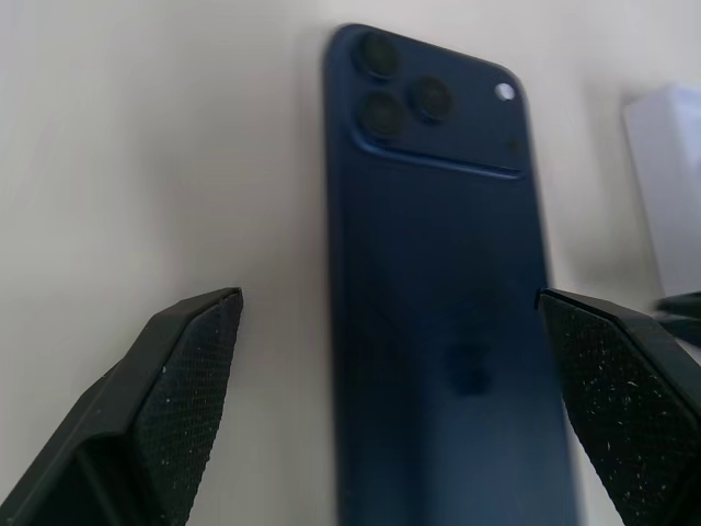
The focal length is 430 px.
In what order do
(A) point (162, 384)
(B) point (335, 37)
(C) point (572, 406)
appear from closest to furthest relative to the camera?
(A) point (162, 384) < (C) point (572, 406) < (B) point (335, 37)

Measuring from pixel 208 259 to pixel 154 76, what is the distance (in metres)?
0.047

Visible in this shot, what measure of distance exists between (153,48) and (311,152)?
0.045 meters

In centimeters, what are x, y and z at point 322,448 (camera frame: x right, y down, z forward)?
(-0.6, 4.2, 9.8)

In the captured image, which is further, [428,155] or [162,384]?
[428,155]

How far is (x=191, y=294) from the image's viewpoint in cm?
9.6

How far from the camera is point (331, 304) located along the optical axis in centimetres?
10.7

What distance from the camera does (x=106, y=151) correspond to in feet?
0.315

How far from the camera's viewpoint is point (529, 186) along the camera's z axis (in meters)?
0.143

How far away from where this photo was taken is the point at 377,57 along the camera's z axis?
0.121 meters

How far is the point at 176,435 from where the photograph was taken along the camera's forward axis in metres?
0.066

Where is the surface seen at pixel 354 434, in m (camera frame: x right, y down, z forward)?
(0.001, 0.040, 0.102)

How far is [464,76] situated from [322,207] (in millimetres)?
63

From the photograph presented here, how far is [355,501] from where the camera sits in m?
0.097

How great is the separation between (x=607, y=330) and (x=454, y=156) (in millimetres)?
68

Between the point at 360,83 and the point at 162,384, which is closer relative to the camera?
the point at 162,384

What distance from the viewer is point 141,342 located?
0.226 feet

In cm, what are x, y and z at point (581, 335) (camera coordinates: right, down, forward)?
(4.4, 1.4, 8.3)

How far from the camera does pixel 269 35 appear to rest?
0.116 metres

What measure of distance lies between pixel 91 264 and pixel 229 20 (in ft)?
0.237

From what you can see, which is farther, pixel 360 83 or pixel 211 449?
pixel 360 83

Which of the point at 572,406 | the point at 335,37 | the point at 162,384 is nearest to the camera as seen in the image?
the point at 162,384

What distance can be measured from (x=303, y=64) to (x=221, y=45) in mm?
22
